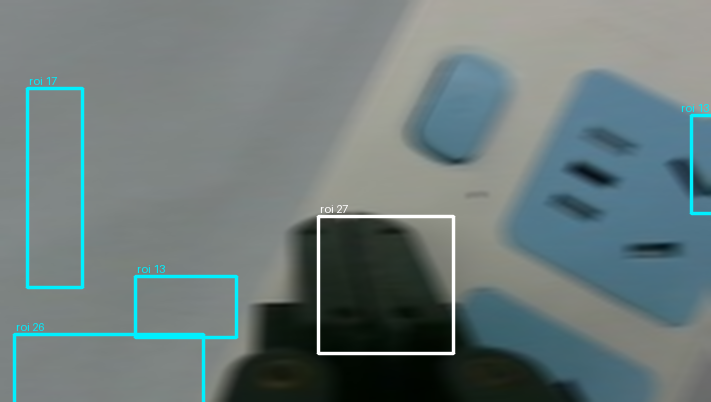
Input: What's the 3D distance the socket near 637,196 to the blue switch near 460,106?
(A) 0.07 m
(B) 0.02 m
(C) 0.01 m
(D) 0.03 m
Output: D
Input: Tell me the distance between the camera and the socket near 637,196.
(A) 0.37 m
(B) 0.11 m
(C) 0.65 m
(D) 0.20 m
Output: B
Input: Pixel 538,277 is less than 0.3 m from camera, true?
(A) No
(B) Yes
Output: B
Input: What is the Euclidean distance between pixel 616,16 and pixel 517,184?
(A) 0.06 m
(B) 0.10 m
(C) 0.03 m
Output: C
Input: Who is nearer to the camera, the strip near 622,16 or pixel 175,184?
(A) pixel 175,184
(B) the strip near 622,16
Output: B
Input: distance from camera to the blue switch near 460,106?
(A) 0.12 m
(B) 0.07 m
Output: A
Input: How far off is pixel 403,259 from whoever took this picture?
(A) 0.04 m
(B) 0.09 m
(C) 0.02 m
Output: B
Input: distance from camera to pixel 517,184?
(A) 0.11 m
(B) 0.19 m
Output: A
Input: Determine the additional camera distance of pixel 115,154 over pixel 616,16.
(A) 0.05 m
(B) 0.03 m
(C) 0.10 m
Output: B
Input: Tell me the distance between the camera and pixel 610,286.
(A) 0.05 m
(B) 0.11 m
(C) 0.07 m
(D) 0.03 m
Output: B
